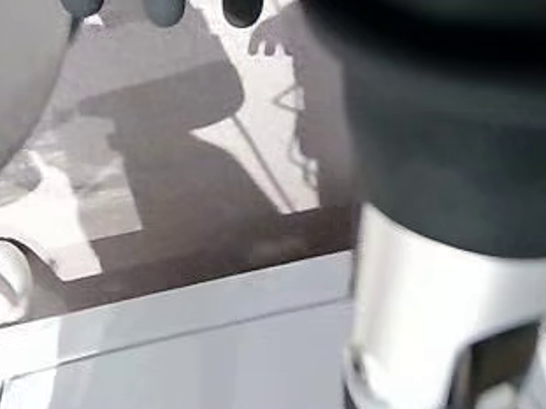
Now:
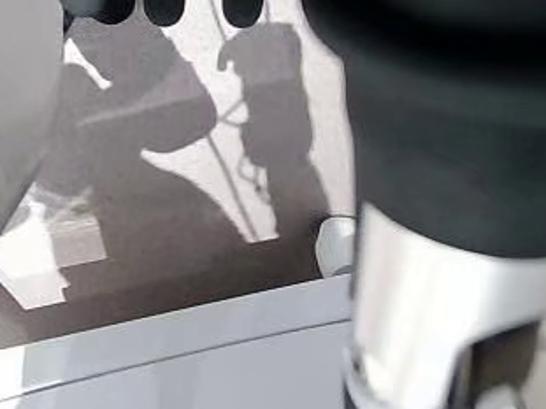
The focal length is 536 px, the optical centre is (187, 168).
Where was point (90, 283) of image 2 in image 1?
[128, 253]
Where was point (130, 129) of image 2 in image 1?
[163, 93]
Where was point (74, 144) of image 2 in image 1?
[105, 111]
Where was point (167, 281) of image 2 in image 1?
[205, 252]
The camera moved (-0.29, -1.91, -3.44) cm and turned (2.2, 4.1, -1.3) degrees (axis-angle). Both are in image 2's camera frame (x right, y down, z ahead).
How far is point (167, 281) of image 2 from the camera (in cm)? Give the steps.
Match in image 1: (205, 252)
Lens distortion: small
Corrected for the turn = (205, 252) rotated by (-2.2, -4.1, 1.3) degrees = (164, 273)
Disparity in y = 273 - 281 = -8 px, too small to triangulate
Estimated depth ≈ 81.7 cm
